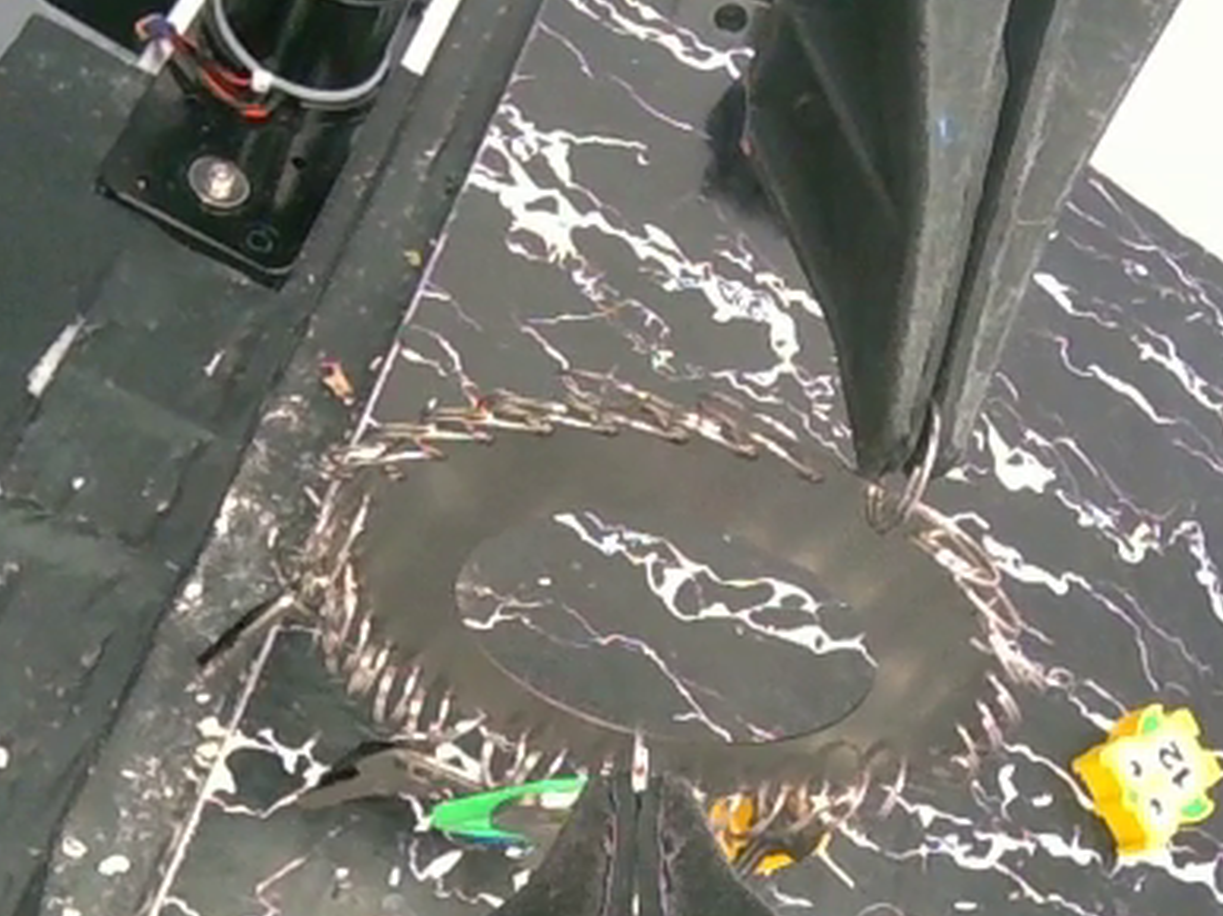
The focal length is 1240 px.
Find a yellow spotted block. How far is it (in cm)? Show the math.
Location: (1151, 772)
Endpoints: (1122, 721), (1180, 826)
Size in pixels = √((1180 − 1122)² + (826 − 721)²) = 120 px
True size ≈ 5.3 cm
Depth = focal length × true size ÷ size in pixels = 1240 × 5.3 ÷ 120 = 54.8 cm
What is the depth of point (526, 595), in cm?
44.8
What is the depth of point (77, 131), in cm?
41.9
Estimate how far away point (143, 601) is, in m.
0.385
